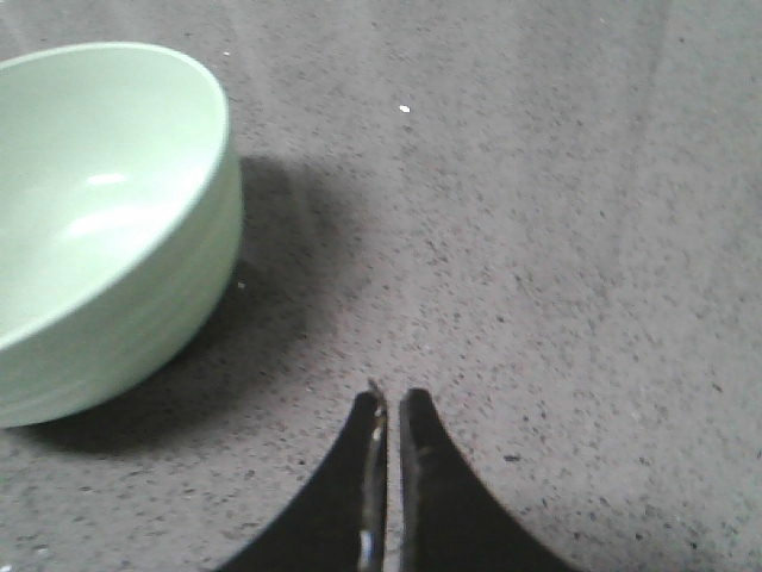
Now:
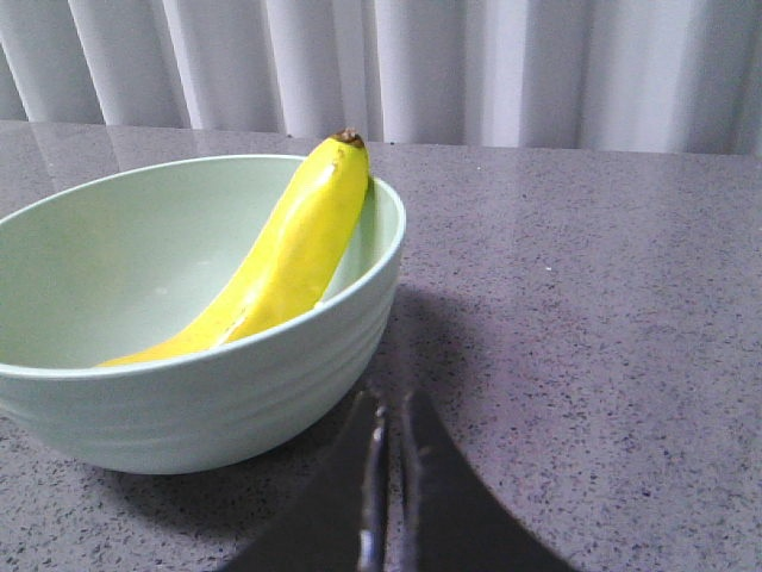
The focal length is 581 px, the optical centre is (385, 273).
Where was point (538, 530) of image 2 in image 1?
[413, 373]
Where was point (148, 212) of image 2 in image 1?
out of view
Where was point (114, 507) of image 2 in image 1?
[29, 451]
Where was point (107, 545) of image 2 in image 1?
[33, 486]
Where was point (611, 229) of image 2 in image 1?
[462, 49]
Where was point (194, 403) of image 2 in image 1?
[56, 366]
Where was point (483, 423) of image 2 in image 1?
[359, 288]
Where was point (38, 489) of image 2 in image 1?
out of view
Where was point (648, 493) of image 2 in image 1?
[501, 317]
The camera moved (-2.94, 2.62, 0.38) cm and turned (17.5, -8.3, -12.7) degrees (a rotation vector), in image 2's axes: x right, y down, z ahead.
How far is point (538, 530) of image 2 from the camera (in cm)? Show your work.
In image 1: (413, 373)
Lens distortion: small
Corrected for the turn = (413, 373) rotated by (-17.5, 8.3, 12.7) degrees = (459, 589)
Parallax in x = 459 - 538 = -79 px
Pixels from centre = 459 - 385 = 74 px
Depth = (focal length * move right - pixels from centre * move ahead) / parallax = (581 * (-2.94) - 74 * 0.38) / (-79) = (-1708.14 - 28.12) / (-79) = -1736.26 / (-79) = 22.0 cm
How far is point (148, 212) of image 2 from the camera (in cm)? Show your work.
In image 1: out of view, so can't triangulate
Depth by eye: about 33.4 cm
